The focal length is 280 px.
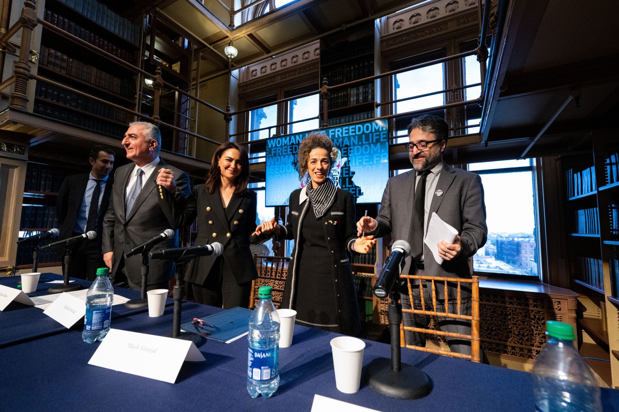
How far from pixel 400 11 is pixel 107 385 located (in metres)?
5.48

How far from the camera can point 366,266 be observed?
3277 mm

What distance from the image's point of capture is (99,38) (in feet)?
13.3

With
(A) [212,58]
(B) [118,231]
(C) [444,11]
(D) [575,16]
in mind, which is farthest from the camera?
(A) [212,58]

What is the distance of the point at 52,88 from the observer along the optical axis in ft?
11.3

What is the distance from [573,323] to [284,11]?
543 centimetres

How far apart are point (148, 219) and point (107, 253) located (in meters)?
0.41

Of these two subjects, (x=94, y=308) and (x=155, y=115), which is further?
(x=155, y=115)

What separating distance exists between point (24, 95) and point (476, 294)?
3.67m

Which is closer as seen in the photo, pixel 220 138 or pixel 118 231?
pixel 118 231

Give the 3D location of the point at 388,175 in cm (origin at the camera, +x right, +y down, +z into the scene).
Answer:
(90, -35, 320)

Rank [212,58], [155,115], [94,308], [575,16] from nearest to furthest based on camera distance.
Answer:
[94,308], [575,16], [155,115], [212,58]

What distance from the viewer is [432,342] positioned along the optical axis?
1841 mm

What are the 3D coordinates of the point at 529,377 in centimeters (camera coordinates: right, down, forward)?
(49, 38, 62)

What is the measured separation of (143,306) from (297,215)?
83 cm

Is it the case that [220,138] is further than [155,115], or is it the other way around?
[220,138]

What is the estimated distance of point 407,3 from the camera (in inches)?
165

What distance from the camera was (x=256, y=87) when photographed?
225 inches

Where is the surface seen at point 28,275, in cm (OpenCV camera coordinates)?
(-135, 34, 134)

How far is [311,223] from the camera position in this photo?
4.97 feet

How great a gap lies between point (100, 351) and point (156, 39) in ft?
19.1

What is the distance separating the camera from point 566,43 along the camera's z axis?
1.34m

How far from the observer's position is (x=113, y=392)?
55 centimetres
